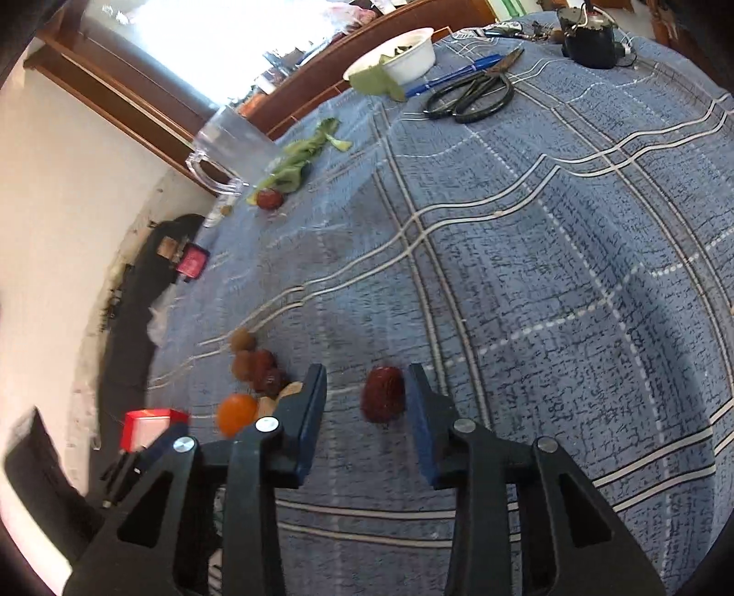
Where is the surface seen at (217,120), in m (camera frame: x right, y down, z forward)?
(-0.203, -0.253, 0.293)

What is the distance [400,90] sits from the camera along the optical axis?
0.262 meters

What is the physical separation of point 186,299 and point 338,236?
357 mm

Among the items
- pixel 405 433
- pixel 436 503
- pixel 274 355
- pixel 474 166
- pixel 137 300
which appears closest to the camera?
pixel 436 503

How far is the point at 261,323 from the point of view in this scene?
0.229 m

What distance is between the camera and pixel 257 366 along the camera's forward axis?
19.0cm

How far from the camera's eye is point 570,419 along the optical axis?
0.258ft

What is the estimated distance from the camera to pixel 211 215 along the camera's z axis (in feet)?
1.737

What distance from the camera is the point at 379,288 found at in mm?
167

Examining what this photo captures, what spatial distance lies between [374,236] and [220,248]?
32.2 centimetres

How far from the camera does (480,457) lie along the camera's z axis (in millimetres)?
61

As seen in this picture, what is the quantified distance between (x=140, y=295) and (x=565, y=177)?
1.376 metres

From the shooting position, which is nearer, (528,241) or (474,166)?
(528,241)

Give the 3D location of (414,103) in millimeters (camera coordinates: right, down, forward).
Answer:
(54, -214, 245)

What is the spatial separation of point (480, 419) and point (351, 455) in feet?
0.224

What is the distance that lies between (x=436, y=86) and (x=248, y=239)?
0.963ft

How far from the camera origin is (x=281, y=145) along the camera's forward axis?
0.456 metres

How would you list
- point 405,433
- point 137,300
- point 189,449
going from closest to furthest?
point 189,449 → point 405,433 → point 137,300

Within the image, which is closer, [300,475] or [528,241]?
[300,475]

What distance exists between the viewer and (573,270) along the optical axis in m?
0.100

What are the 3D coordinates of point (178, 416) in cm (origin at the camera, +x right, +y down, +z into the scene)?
(-20.1, 12.4, 24.0)

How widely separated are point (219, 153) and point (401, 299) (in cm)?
36.4

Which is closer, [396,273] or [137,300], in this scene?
[396,273]
